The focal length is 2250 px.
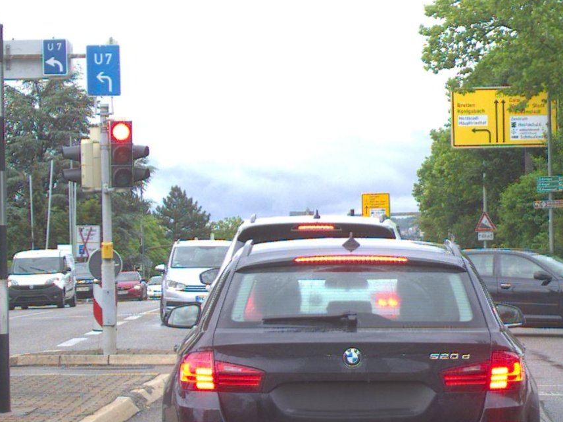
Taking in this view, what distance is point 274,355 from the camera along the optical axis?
33.7ft

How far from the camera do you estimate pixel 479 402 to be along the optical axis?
33.3ft

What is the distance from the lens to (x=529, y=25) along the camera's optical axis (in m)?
60.3

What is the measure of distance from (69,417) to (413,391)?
7931 mm

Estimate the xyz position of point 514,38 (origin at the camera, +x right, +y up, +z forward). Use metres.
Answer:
(6.36, 4.68, 61.54)

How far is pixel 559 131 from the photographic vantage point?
75.3 meters

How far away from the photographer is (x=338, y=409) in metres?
10.2

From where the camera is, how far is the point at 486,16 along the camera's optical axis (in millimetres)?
61721

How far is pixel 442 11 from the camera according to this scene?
209 feet

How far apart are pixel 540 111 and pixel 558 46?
51.1 feet

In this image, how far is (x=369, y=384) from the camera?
9951 mm

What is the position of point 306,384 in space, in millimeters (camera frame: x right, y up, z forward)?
(111, -785, 10214)

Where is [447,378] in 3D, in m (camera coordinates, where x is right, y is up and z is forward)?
(0.75, -0.76, 10.21)

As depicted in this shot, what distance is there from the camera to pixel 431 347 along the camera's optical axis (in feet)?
33.6
